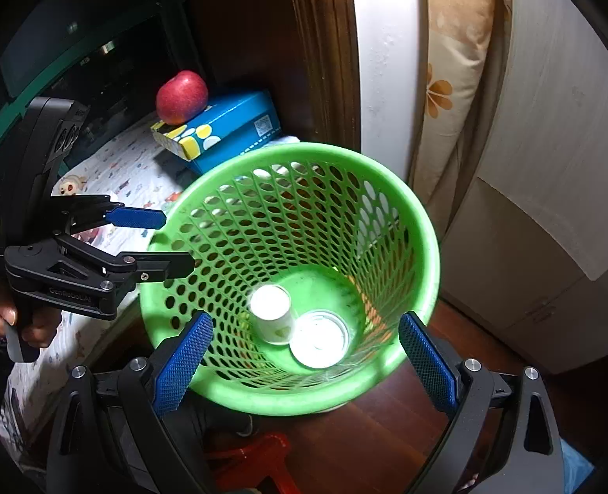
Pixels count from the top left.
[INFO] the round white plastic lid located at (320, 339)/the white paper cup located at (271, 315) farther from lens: the round white plastic lid
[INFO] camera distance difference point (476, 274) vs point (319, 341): 17.0 centimeters
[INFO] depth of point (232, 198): 29.7 centimeters
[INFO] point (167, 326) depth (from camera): 17.2 centimeters
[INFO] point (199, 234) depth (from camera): 27.6 centimeters
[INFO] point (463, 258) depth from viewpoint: 54.3 centimeters
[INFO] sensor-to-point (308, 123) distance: 31.7 centimeters
